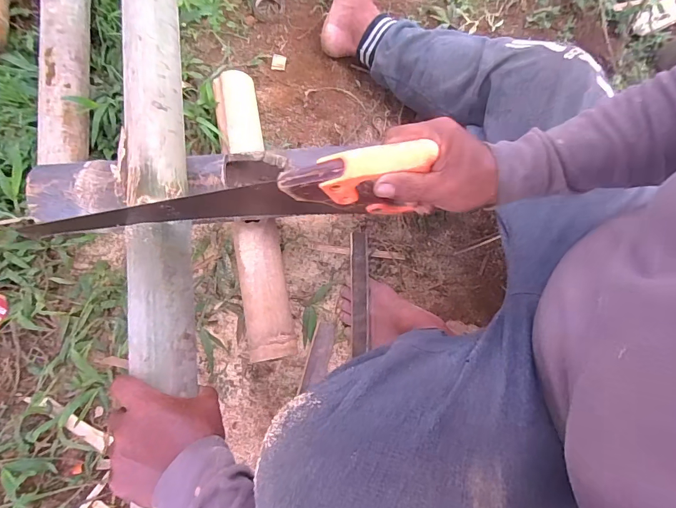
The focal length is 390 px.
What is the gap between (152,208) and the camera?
390 mm

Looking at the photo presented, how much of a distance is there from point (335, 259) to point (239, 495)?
399 millimetres

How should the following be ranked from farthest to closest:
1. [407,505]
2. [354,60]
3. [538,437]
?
1. [354,60]
2. [538,437]
3. [407,505]

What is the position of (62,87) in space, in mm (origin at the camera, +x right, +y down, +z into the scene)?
(-441, -266, 618)

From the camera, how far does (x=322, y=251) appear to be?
657 mm

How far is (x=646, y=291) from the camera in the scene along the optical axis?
0.716 ft

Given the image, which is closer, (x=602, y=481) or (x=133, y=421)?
(x=602, y=481)

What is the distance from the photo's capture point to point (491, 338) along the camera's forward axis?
366 millimetres

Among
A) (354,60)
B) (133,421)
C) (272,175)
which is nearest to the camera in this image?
(133,421)

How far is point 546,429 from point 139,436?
34.2 centimetres

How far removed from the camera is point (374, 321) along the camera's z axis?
0.578m

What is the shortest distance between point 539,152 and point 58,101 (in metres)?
0.691

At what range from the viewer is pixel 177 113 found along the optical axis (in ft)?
1.557

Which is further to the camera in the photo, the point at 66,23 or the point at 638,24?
the point at 638,24

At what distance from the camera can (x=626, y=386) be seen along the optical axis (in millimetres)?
200

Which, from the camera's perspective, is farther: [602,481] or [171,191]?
[171,191]

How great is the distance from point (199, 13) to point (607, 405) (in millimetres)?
858

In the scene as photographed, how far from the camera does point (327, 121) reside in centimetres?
72.8

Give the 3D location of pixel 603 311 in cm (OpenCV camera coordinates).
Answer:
(17.0, 3.7, 24.7)

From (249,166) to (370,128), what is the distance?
0.853ft

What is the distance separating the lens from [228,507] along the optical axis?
11.66 inches

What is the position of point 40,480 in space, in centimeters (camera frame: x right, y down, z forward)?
(-42.5, 32.2, 55.1)

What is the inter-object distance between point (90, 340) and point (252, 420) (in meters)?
0.285
